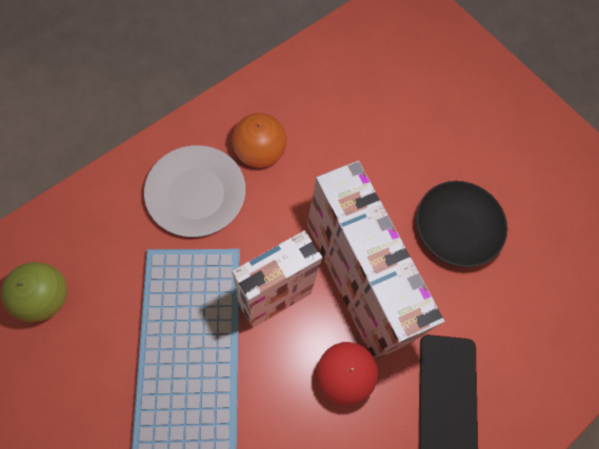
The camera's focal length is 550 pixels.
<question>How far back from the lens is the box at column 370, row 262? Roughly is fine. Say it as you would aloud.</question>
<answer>Six hundred twenty-eight millimetres</answer>
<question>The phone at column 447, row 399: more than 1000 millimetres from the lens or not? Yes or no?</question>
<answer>No</answer>
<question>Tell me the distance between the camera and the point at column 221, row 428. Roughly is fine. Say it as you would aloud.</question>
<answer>Six hundred ninety-two millimetres</answer>
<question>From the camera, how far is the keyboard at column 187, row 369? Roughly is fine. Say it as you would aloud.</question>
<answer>Seven hundred eighteen millimetres</answer>
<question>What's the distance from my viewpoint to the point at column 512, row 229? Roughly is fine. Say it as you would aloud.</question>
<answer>Eight hundred thirty millimetres</answer>
